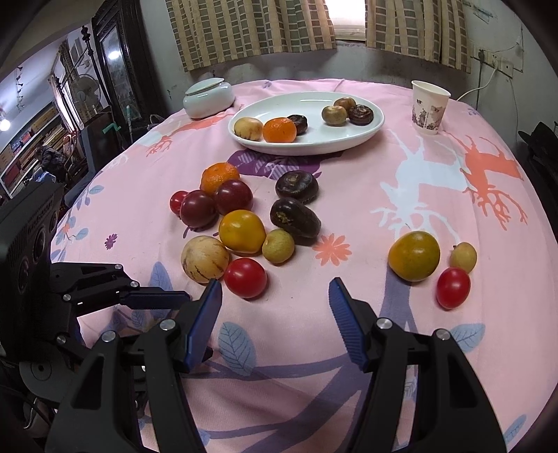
- In 'from the camera, the yellow-orange tomato at (242, 230) is on the ___ of the brownish fruit at (334, 115)', which option is correct, right or left?
- Left.
- If the photo is revealed on screen with an upward wipe, which of the brownish fruit at (334, 115) or the yellow-orange tomato at (242, 230) shows up first?
- The yellow-orange tomato.
- If you widened the canvas to add room next to the yellow-green tomato at (414, 256) on the side away from the striped pale fruit at (205, 259), which edge would you extend, right or left?
- Right.
- If we cropped this photo down to only its left half, would the yellow-green tomato at (414, 256) still be in it?
- No.
- If this image had been mistakenly mirrored left-to-right, on which side of the yellow-orange tomato at (242, 230) would the brownish fruit at (334, 115) appear, right or left?
- Left.
- If someone viewed this photo upside down, would the brownish fruit at (334, 115) look higher than the yellow-orange tomato at (242, 230) to them?
- No.
